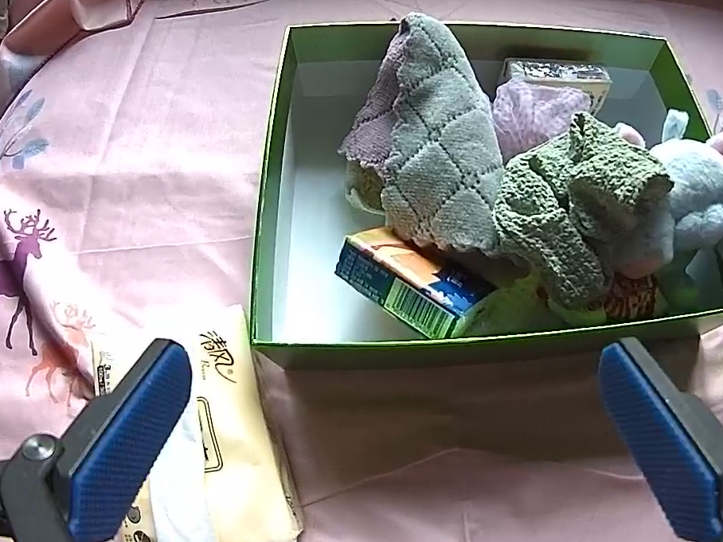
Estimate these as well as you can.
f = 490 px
- Horizontal position check: is the grey quilted cloth located at (445, 169) right or left of the pale tissue pack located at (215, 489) in the image?
[A] right
[B] left
- A
- Pretend the robot grabs the green knitted cloth located at (573, 195) and brings it to the pale tissue pack. Does the gripper carry it left or right in the frame?
[A] left
[B] right
- A
- Which vertical direction in the frame gets the pale tissue pack over to the green box located at (308, 321)?
[A] down
[B] up
- B
- Assess: is the grey quilted cloth located at (445, 169) narrow enough for a finger spread of 7cm?
[A] No
[B] Yes
- B
- left or right: which way does the green box located at (308, 321) go to reach the green knitted cloth located at (573, 195)?
[A] right
[B] left
- A
- To get the grey quilted cloth located at (445, 169) onto the pale tissue pack, is the required image direction down or up?
[A] up
[B] down
- B
- The green box located at (308, 321) is staying where it is; to get the pale tissue pack there, must it go farther from the camera or closer to it?
[A] closer
[B] farther
- B
- Judging by the image, which way, down or up, should the green knitted cloth located at (573, 195) go to reach the green box located at (308, 321)?
[A] down
[B] up
- A
